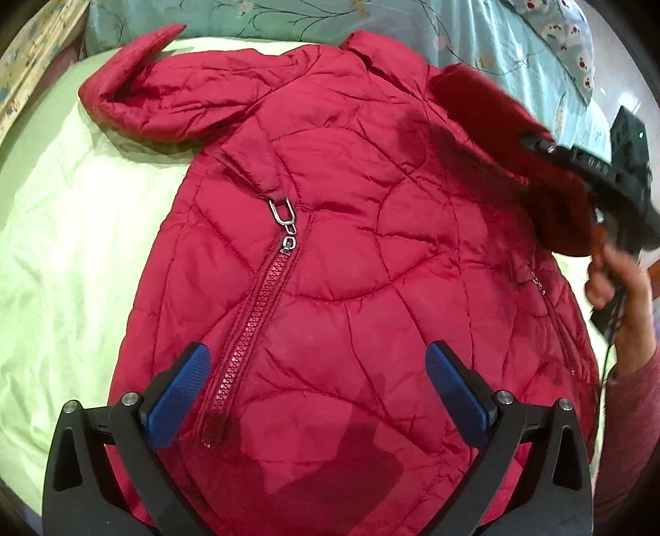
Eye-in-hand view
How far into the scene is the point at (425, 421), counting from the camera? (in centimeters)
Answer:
13.8 cm
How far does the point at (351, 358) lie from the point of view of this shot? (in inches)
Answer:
5.6 in
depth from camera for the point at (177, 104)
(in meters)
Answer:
0.175 m
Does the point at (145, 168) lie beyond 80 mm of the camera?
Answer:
Yes
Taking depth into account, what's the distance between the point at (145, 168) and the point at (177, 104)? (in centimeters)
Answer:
6.8 cm
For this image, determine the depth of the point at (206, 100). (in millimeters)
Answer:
178 mm
